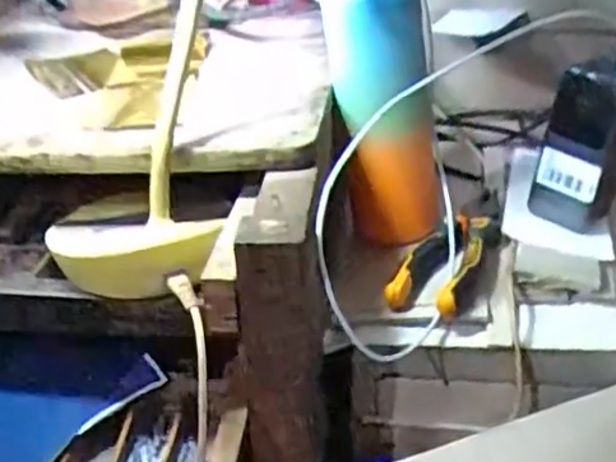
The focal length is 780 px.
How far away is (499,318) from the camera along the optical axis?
0.550m

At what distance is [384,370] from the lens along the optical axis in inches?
21.97

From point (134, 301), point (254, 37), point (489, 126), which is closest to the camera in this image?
point (134, 301)

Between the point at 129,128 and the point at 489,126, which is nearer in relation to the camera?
the point at 129,128

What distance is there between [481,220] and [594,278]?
0.322ft

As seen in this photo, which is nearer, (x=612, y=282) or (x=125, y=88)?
(x=612, y=282)

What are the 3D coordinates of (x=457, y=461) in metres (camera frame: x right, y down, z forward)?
(0.084, 0.129, 0.436)

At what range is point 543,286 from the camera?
577mm

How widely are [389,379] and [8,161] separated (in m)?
0.313

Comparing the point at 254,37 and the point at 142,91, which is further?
the point at 254,37

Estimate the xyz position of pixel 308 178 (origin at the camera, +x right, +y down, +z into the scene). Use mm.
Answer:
(0, -35, 520)

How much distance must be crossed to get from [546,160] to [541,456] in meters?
0.265

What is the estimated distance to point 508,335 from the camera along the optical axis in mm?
554

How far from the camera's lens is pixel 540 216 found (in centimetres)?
64.5

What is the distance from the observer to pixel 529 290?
22.81 inches

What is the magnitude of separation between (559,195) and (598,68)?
103mm

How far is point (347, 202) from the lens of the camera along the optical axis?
610 millimetres

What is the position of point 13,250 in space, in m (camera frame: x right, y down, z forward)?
(-0.232, 0.016, 0.620)

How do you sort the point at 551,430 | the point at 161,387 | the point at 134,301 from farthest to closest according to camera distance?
the point at 161,387 > the point at 134,301 > the point at 551,430

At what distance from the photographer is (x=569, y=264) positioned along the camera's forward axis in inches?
22.95

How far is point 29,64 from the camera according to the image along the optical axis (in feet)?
2.316

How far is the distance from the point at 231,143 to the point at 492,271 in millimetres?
210

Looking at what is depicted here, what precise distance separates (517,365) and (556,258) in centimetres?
9.8
